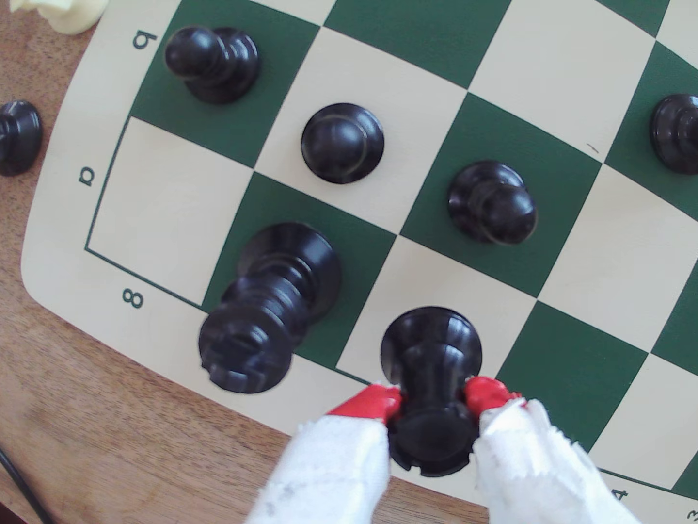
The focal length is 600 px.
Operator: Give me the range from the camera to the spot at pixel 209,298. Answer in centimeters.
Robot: 14.2 cm
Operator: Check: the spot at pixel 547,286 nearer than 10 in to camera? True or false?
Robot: true
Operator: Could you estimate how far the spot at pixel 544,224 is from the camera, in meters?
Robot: 0.133 m
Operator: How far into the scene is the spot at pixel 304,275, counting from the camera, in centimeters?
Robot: 12.5 cm
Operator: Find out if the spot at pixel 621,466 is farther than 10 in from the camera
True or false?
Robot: false
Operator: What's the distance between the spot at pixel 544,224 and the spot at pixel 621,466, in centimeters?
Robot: 7.5 cm
